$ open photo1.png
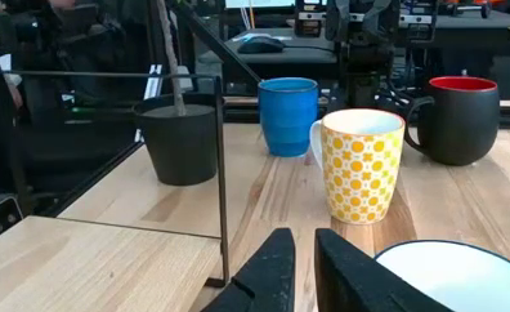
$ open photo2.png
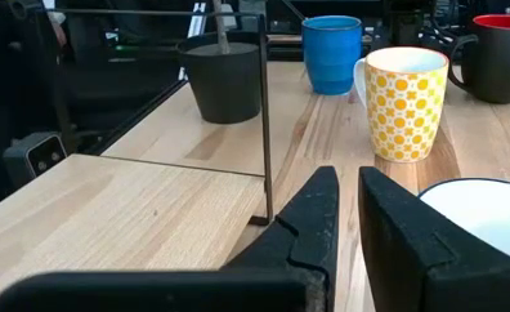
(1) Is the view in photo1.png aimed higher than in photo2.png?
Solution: yes
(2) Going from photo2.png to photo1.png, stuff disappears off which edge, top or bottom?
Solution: bottom
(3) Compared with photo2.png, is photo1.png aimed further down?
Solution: no
